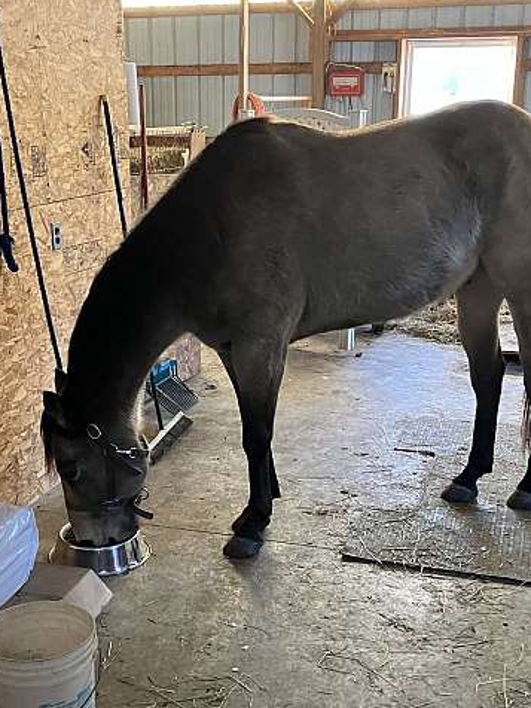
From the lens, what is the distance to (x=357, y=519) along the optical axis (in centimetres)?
366

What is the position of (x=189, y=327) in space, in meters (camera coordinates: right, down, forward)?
(-0.30, -0.10, 3.42)

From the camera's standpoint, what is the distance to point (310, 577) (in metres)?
3.17

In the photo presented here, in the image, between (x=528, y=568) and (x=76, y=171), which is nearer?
(x=528, y=568)

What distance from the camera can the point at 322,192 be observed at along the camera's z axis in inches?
142

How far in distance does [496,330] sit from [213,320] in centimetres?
149

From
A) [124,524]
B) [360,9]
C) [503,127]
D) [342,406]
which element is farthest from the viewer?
[360,9]

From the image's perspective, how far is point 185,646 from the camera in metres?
2.73

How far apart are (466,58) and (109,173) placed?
806cm

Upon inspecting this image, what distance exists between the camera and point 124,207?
4477 millimetres

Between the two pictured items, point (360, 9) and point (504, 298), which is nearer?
point (504, 298)

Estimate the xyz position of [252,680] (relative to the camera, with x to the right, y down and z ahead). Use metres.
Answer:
(-0.04, 0.99, 2.54)

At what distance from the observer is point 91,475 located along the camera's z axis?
10.1ft

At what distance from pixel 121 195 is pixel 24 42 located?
3.22 ft

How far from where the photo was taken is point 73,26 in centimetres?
398

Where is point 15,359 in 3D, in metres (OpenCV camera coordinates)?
(-1.06, 0.02, 3.64)

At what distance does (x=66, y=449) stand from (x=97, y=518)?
291 mm

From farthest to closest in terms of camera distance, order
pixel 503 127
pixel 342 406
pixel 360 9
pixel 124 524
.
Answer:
pixel 360 9, pixel 342 406, pixel 503 127, pixel 124 524

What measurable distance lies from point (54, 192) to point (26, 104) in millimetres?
410

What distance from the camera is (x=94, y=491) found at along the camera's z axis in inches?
122

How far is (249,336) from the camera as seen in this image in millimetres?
3418

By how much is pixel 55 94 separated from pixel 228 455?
6.19 feet

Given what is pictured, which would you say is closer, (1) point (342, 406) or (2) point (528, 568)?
(2) point (528, 568)
